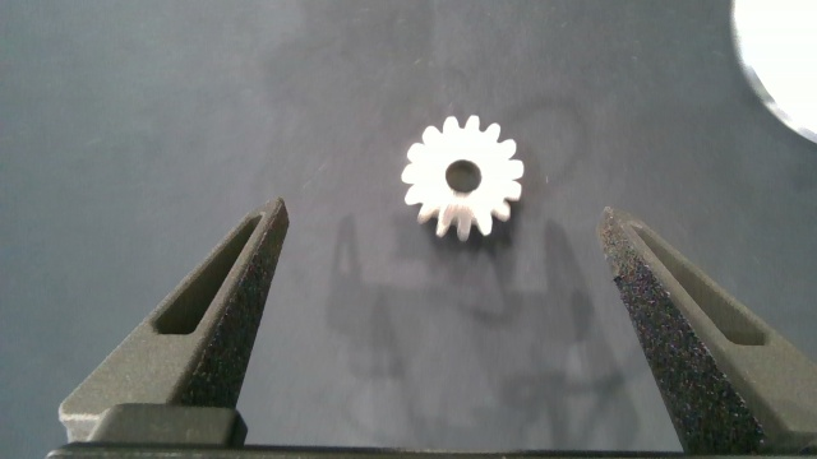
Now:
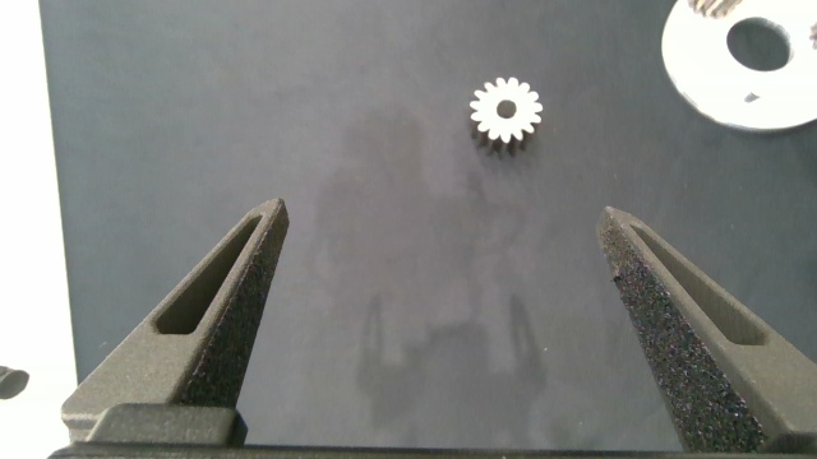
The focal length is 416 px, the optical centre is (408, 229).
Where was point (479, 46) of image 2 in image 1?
[416, 32]
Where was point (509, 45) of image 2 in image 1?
[468, 25]
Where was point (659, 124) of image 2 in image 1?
[719, 153]
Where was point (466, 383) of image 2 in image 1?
out of view
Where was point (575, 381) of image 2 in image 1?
out of view
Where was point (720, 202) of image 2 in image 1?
[811, 279]
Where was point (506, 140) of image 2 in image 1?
[465, 236]
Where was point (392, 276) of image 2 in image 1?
[318, 420]
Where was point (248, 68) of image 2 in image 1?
[48, 105]
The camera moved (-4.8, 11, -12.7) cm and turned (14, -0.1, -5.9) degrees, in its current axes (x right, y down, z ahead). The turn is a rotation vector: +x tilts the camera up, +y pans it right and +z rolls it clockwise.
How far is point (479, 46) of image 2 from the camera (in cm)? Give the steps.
Same point in image 1: (416, 32)
Lens distortion: small
Without the rotation = (416, 32) rotated by (-14, 0.1, 5.9) degrees = (430, 147)
Disparity in y = 147 - 46 = 101 px
Pixels from centre = 147 - 229 = -82 px
Depth = (focal length * move down - pixels from centre * move ahead) / disparity = (416 * 11 - (-82) * (-12.7)) / 101 = (4576 - 1041.4) / 101 = 3534.6 / 101 = 35.0 cm
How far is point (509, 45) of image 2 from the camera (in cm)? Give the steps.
Same point in image 1: (468, 25)
Lens distortion: small
Without the rotation = (468, 25) rotated by (-14, 0.1, 5.9) degrees = (478, 146)
Disparity in y = 146 - 45 = 101 px
Pixels from centre = 146 - 229 = -83 px
Depth = (focal length * move down - pixels from centre * move ahead) / disparity = (416 * 11 - (-83) * (-12.7)) / 101 = (4576 - 1054.1) / 101 = 3521.9 / 101 = 34.9 cm
